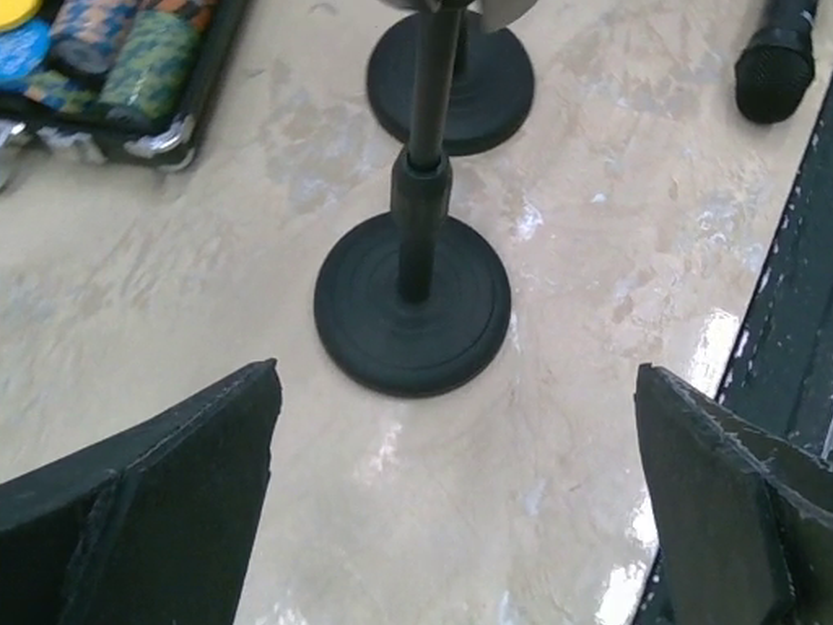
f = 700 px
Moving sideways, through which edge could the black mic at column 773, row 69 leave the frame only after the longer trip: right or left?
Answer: left
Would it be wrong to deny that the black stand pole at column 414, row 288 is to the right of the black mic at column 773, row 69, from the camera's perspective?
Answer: no
